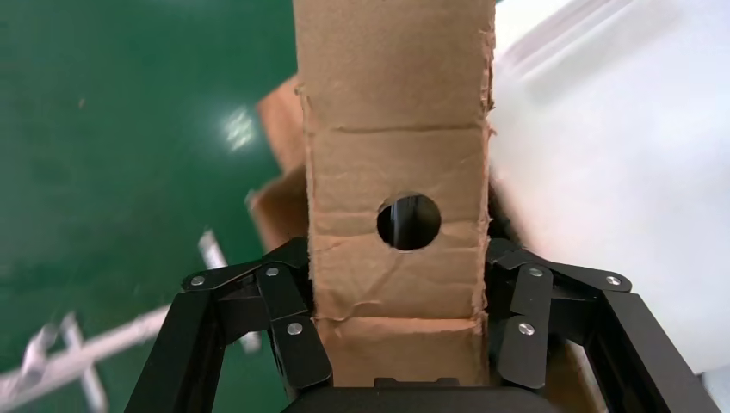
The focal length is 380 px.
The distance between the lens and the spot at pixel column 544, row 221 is 55.2 cm.
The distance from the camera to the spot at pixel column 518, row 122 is 53.9 cm.
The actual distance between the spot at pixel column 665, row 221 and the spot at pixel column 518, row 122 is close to 24.4 cm.
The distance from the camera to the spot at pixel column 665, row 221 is 51.6 cm.
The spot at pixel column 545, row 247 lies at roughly 55.9 cm from the camera.
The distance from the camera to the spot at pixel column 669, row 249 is 52.1 cm.
